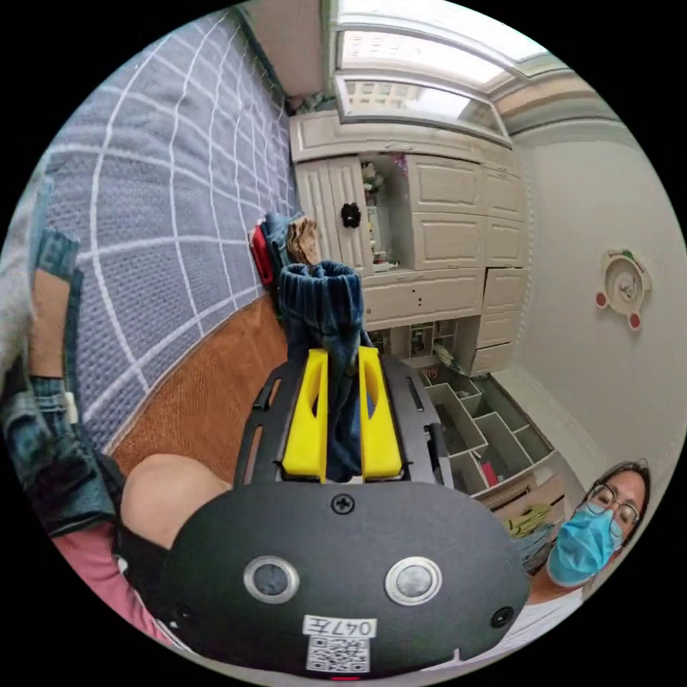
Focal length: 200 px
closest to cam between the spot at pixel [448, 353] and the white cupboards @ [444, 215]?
the white cupboards @ [444, 215]
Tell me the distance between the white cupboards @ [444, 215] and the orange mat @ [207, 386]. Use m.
2.66 meters
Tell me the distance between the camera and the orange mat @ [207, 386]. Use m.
0.49 meters
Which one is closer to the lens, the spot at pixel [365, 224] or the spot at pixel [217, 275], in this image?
the spot at pixel [217, 275]
